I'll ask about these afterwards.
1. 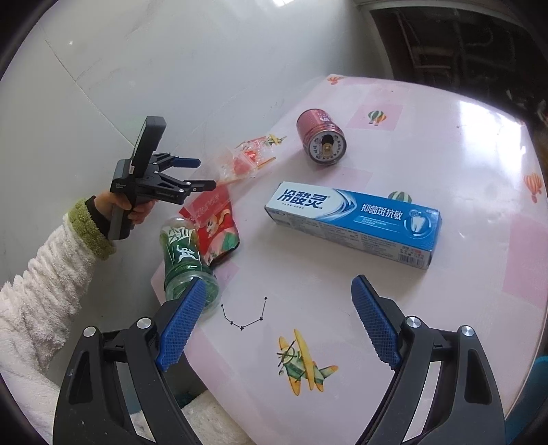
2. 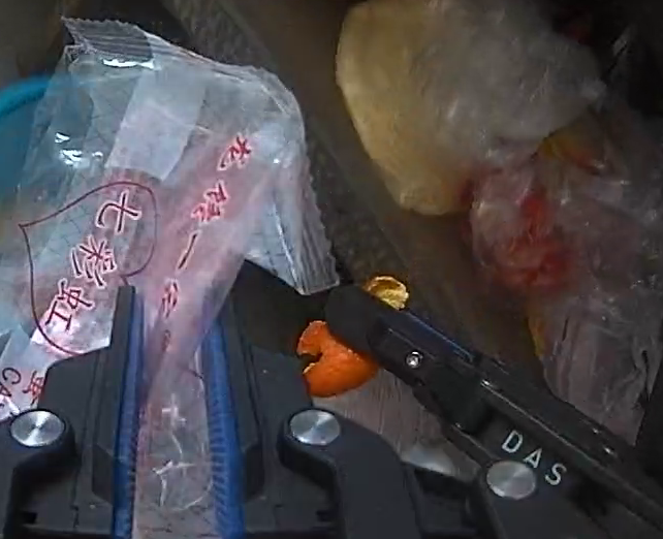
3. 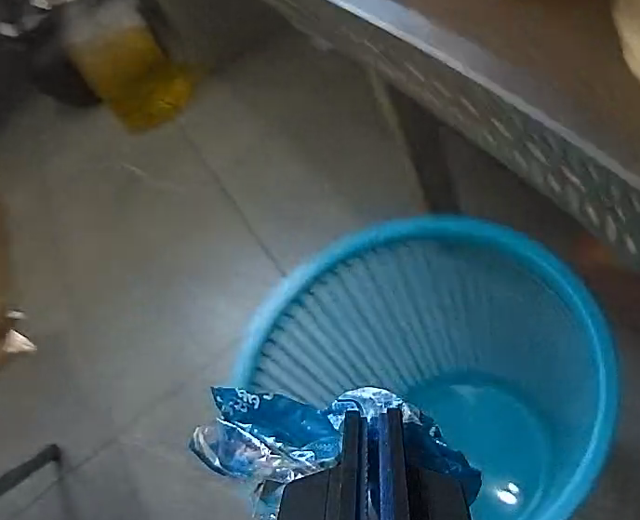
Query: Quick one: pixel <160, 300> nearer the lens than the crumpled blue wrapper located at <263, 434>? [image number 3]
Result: No.
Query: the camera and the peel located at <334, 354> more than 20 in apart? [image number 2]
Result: No.
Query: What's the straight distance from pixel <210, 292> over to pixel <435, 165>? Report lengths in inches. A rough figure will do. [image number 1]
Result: Approximately 13 in.
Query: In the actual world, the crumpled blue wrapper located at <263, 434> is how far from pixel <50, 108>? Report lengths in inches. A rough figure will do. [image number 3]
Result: Approximately 53 in.
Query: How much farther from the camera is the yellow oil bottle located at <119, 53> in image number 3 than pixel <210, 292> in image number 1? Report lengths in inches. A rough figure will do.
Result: 28 in.
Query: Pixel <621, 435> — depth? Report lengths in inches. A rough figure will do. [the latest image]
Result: Approximately 17 in.
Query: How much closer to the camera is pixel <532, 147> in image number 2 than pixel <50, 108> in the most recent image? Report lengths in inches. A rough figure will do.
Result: 31 in.
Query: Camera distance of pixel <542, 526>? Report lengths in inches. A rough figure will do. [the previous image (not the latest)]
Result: Approximately 3 in.
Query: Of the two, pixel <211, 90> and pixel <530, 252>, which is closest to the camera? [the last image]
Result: Pixel <530, 252>.
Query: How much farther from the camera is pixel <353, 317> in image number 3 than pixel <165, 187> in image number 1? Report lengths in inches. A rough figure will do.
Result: 8 in.
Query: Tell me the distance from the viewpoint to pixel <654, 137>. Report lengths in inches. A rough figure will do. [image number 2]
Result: Approximately 18 in.
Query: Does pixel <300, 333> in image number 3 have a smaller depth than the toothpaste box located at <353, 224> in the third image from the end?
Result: No.
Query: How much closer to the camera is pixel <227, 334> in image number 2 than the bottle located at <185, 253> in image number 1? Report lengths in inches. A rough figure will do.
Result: 6 in.
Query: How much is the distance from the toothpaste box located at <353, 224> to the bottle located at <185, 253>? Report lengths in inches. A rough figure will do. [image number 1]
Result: Approximately 8 in.
